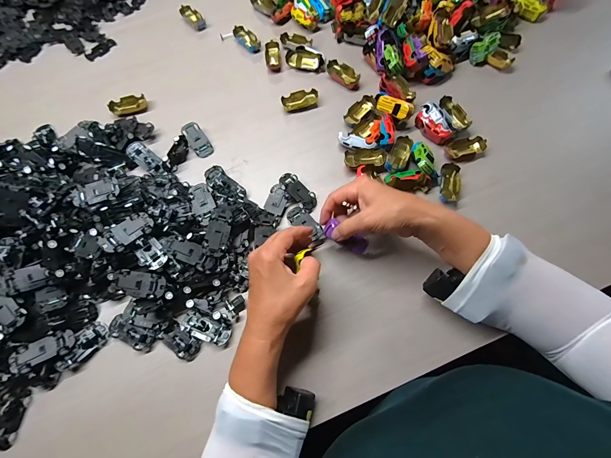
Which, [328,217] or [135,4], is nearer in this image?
[328,217]

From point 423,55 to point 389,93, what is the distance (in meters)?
0.078

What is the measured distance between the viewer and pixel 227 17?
616mm

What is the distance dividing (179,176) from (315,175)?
0.724 ft

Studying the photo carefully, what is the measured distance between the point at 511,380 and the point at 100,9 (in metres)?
0.942

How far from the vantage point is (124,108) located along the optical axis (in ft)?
1.711

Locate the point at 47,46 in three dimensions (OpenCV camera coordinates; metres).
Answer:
(-0.527, -0.373, 0.596)

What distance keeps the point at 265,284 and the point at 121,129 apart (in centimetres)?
39.0

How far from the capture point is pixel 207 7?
63.0cm

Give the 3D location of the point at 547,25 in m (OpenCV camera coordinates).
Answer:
(0.476, -0.400, 0.572)

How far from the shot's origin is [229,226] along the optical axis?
40.0 centimetres

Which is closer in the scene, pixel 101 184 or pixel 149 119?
pixel 101 184

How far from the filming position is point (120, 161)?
0.473m

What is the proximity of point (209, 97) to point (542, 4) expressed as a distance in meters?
0.653

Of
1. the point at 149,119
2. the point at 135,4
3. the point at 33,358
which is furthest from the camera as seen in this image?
the point at 135,4

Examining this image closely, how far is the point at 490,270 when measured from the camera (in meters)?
0.322

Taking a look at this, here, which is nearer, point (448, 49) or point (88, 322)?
point (88, 322)

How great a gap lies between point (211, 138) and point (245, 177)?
0.340ft

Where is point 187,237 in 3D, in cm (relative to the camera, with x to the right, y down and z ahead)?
(-15.6, 1.2, 38.6)

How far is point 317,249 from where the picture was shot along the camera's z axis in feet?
1.406

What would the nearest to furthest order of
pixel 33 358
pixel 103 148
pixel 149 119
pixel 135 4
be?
pixel 33 358 → pixel 103 148 → pixel 149 119 → pixel 135 4

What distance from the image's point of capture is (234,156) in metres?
0.490

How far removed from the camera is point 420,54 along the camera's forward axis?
1.595 ft
